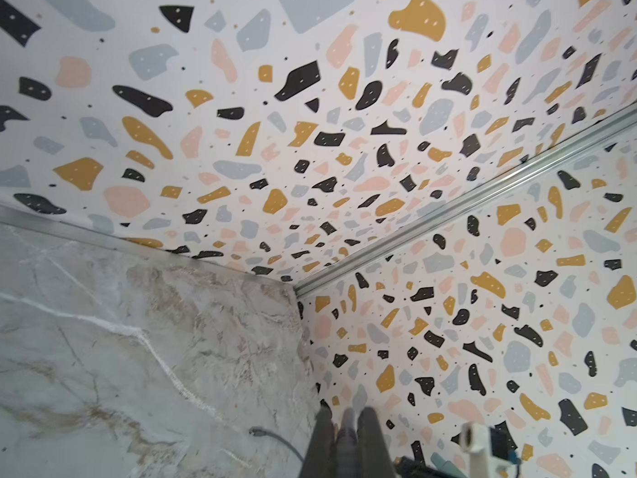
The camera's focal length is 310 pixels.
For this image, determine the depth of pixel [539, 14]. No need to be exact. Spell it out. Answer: thirty-six centimetres
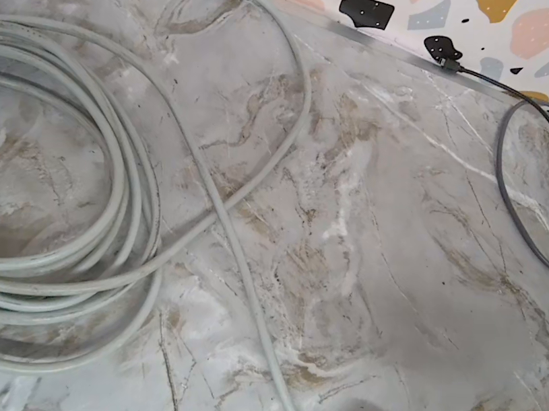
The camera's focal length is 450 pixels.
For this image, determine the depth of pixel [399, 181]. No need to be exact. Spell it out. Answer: forty-four centimetres
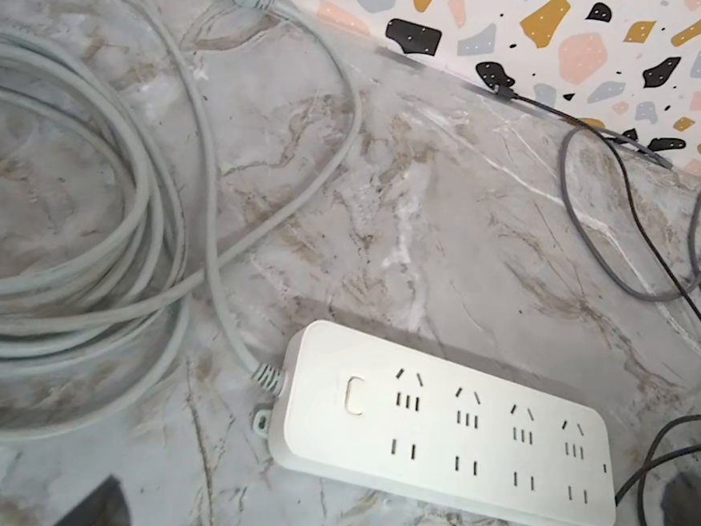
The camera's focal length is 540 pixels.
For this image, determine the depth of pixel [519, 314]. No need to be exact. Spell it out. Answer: forty-three centimetres
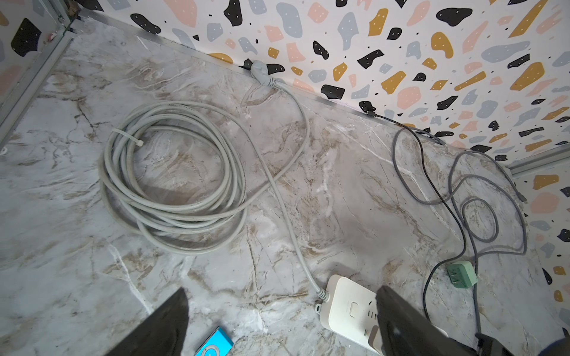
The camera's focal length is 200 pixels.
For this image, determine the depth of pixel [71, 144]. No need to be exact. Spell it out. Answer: twenty-nine centimetres
